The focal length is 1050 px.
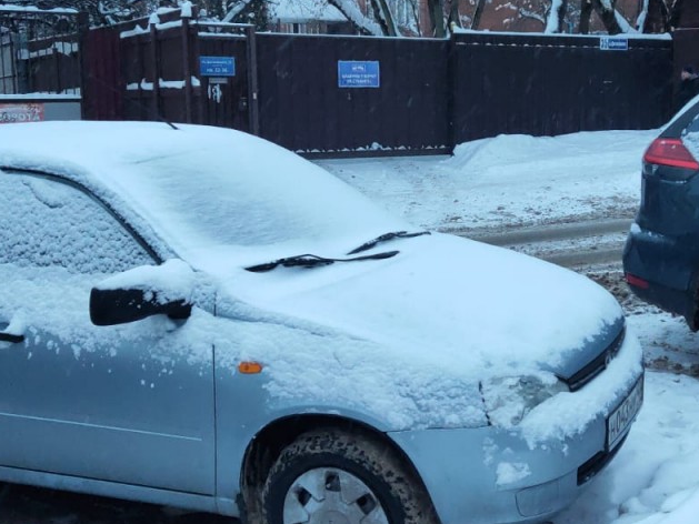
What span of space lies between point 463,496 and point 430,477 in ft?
0.41

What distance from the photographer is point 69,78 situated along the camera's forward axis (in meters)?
16.6

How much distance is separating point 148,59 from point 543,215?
6491mm

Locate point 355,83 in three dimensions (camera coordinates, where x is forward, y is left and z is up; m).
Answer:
(16.39, -0.09, 2.78)

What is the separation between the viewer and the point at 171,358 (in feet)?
12.4

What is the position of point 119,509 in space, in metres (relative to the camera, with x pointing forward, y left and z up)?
(4.71, 0.99, -1.07)

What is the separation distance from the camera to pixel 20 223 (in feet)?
14.0

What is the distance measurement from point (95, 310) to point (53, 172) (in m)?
0.84

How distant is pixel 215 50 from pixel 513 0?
87.7 feet

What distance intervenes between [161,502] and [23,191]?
1352 mm

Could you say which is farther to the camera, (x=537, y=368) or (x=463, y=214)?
(x=463, y=214)

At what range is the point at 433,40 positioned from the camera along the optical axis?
17.0 metres

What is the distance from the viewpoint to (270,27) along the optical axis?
93.5 ft

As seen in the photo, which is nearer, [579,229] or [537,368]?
[537,368]

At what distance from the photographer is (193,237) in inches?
159

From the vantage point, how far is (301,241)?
430 cm

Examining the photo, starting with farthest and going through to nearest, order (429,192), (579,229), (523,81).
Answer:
(523,81)
(429,192)
(579,229)

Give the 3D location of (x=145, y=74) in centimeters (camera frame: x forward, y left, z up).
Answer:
(1562, 297, 274)

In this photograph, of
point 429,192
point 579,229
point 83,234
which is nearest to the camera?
point 83,234

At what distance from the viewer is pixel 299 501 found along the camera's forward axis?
12.0 ft

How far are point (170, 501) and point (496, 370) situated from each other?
1.32 m

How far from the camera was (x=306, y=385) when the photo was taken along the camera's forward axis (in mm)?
3542
